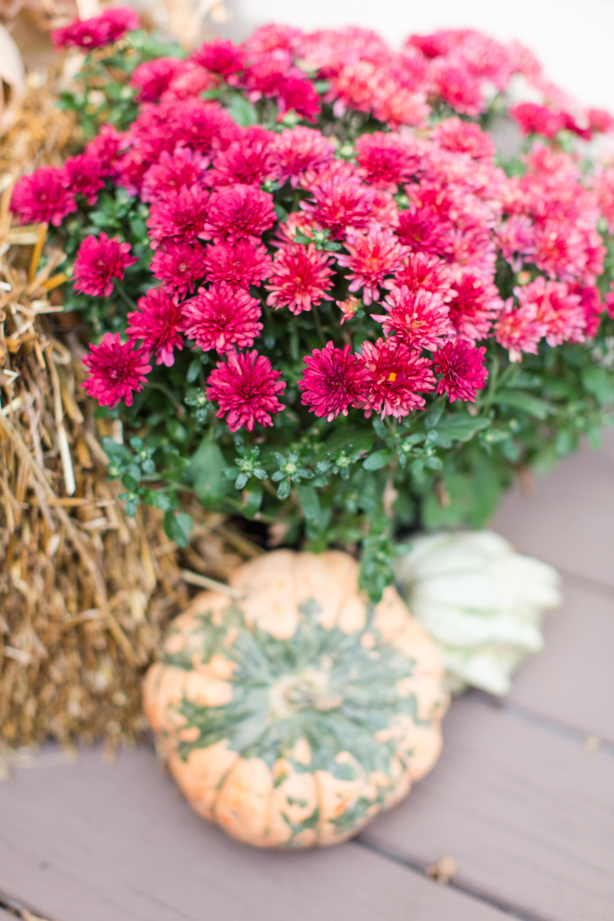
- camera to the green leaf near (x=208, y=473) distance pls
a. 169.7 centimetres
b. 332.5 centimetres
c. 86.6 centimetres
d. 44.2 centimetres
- d
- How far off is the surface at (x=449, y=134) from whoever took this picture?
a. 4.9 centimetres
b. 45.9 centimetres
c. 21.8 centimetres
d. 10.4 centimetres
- b
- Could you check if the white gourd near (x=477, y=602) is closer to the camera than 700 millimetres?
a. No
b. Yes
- b
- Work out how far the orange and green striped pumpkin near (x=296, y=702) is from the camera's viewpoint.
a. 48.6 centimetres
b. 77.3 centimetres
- a
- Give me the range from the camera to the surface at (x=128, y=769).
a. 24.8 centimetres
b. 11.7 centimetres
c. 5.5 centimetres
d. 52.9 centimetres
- d
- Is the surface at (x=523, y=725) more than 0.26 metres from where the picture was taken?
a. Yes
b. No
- a
